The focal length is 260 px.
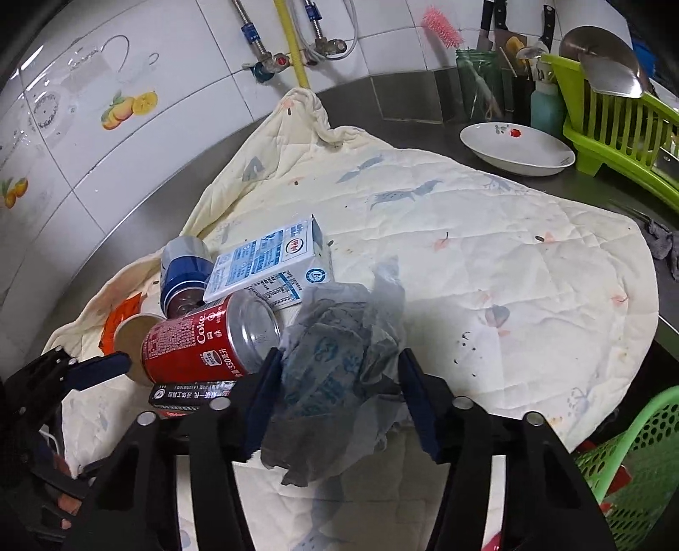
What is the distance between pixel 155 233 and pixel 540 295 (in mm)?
504

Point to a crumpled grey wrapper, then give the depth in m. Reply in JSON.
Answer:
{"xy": [340, 369], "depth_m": 0.108}

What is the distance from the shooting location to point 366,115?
0.51 m

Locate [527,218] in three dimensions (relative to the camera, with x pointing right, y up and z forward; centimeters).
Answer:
(18.6, 6.9, 20.2)

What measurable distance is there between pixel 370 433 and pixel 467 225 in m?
0.20

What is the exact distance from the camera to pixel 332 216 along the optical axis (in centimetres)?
29.1

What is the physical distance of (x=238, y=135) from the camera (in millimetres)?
369

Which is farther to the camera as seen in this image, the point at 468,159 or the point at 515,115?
the point at 515,115

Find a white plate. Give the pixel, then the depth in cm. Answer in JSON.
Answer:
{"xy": [516, 148], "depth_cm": 30.2}

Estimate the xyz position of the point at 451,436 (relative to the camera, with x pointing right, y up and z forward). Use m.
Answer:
(0.035, -0.045, 0.065)

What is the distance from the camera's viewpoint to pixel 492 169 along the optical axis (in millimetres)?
285

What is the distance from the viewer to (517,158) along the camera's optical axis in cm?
29.3

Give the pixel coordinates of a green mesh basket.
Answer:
[637,466]

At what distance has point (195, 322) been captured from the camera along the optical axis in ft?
0.49

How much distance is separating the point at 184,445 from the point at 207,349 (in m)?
0.09

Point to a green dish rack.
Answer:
(615, 127)

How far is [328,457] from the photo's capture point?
0.10m

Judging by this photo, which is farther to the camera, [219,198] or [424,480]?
[219,198]

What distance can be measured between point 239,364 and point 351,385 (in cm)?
7.2

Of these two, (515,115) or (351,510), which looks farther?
(515,115)

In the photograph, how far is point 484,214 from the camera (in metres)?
0.22
